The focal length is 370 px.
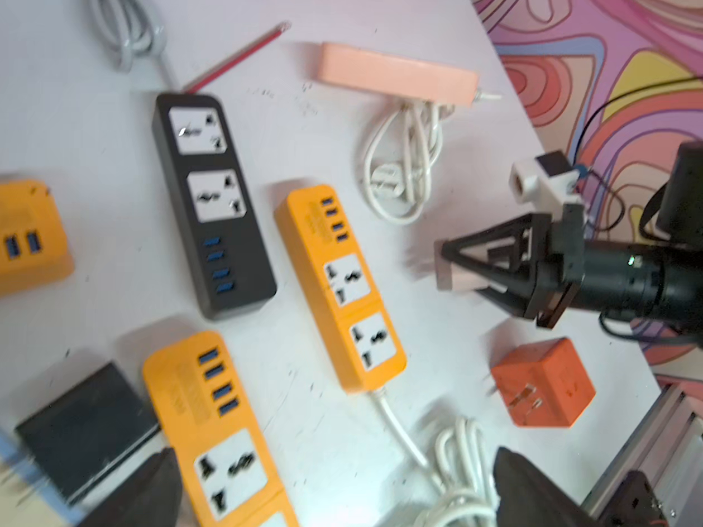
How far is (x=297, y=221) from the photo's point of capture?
29.2cm

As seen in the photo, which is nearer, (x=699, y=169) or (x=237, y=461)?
(x=237, y=461)

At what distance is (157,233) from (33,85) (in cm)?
12.7

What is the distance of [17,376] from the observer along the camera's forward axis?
0.654 feet

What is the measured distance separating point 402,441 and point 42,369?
252 millimetres

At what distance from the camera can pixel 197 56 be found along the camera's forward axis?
327mm

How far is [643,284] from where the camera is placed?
294mm

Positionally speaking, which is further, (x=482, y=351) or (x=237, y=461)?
(x=482, y=351)

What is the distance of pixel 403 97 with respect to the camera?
0.380m

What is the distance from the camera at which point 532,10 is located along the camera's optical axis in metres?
0.638

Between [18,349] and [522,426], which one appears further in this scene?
[522,426]

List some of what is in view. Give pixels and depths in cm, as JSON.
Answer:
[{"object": "short orange strip", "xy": [226, 456], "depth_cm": 21.6}]

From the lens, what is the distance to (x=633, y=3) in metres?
0.539

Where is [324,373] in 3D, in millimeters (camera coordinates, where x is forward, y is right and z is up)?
(296, -22, -81)

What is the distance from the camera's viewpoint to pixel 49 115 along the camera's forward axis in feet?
0.816

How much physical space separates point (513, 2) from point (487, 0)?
53 millimetres

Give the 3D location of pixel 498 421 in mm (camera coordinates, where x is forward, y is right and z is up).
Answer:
(377, 144, -146)

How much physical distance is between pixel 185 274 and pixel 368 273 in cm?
14.2
